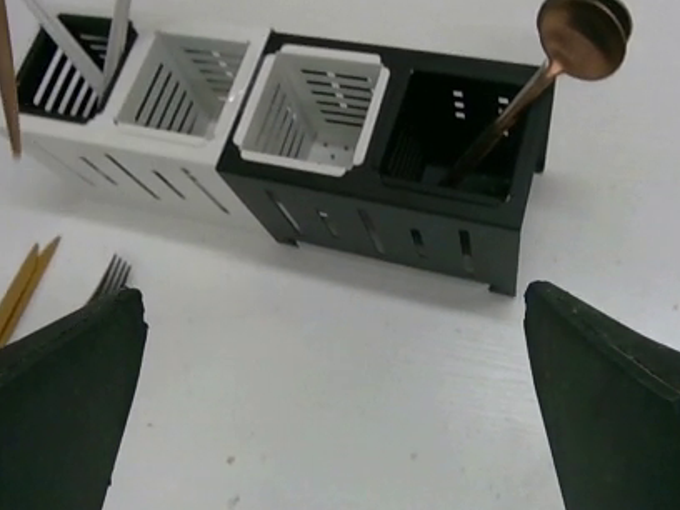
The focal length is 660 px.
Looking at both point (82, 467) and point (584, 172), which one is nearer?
point (82, 467)

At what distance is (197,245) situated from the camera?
21.27 inches

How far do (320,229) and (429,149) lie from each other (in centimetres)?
10.2

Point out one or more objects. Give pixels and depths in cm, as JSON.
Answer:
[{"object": "copper spoon", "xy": [585, 32], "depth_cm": 32.5}]

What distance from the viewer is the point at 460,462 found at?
441 millimetres

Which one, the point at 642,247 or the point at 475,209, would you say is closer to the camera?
the point at 475,209

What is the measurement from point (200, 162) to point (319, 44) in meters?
0.108

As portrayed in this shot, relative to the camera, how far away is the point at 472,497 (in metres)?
0.432

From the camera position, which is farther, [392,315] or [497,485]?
[392,315]

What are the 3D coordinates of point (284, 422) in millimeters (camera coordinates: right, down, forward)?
(-39, 118, 476)

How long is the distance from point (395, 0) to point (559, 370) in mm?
523

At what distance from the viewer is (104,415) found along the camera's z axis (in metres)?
0.127

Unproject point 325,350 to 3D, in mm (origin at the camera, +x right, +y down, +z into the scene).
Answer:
(-10, 69, 487)

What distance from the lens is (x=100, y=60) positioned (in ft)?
1.694

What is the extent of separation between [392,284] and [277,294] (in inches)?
3.51

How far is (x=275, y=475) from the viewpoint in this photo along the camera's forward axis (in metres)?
0.465

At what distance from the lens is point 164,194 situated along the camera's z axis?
1.645 feet

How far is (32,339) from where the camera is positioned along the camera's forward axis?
0.372 ft
